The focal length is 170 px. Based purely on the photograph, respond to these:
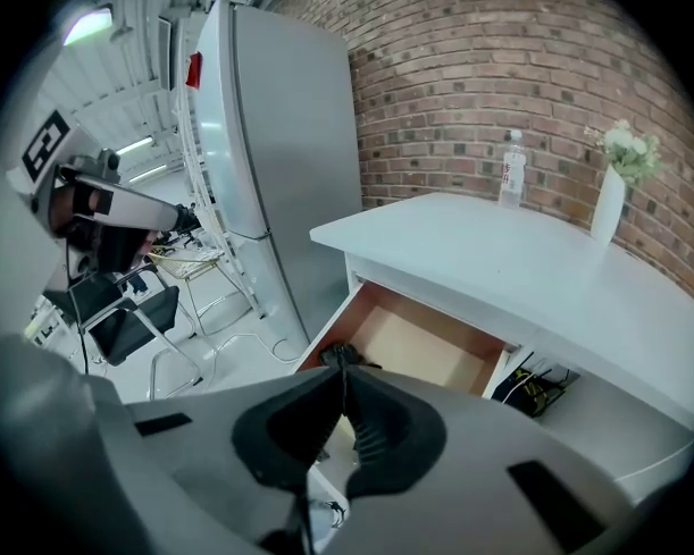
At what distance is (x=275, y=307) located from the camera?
2.513ft

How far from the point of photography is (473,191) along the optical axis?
1.627 feet

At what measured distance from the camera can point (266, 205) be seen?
1.534 feet

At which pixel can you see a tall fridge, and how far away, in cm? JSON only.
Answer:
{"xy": [290, 153], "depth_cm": 46.0}

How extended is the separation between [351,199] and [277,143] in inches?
15.40

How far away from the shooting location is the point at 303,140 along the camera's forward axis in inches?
18.59

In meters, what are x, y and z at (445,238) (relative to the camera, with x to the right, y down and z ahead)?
(0.142, -0.056, 0.225)

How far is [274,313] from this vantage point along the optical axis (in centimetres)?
86.6

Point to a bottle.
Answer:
[508,170]

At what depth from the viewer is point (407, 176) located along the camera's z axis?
0.642 metres

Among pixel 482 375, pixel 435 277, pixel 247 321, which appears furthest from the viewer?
pixel 247 321

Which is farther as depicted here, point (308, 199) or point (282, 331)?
point (282, 331)

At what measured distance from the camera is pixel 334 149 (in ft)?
1.882

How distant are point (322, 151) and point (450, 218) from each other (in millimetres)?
508

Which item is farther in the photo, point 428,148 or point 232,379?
point 232,379

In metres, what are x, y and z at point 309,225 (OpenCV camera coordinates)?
(-0.138, -0.193, 0.613)

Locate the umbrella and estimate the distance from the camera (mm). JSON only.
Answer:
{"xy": [328, 354], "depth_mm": 318}

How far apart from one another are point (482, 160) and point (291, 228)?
0.694 meters

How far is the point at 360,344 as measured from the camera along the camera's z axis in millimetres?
380

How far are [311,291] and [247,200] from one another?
0.430 metres
